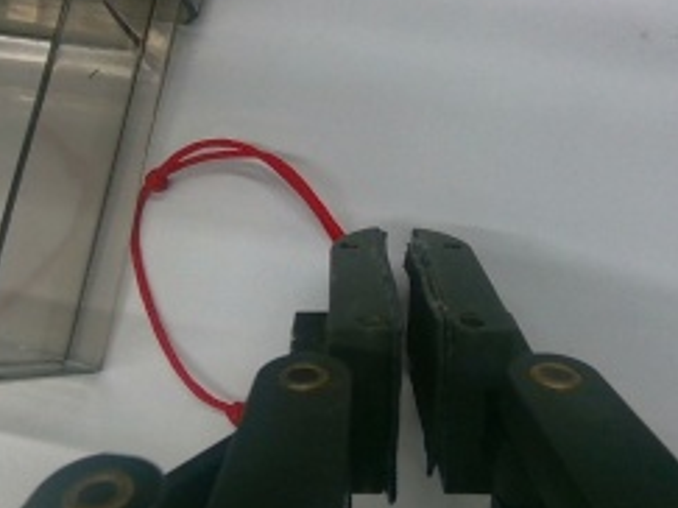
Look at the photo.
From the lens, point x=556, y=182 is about 0.115 m away.
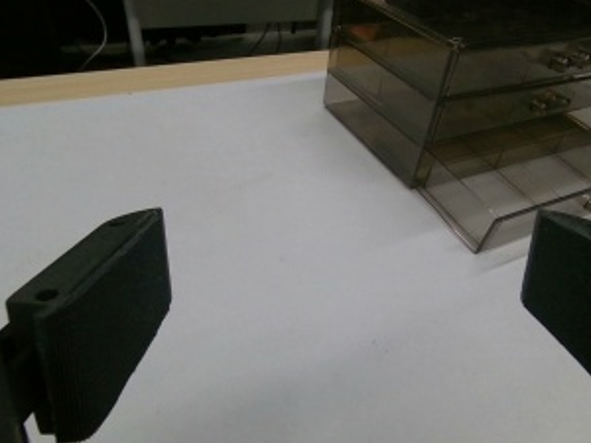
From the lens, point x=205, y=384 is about 0.192 m away.
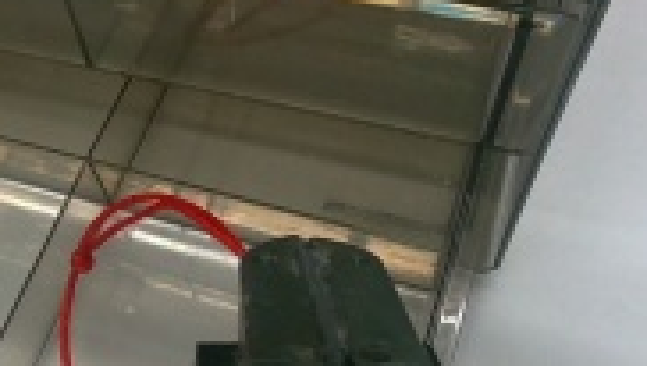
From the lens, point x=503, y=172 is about 0.133 m away.
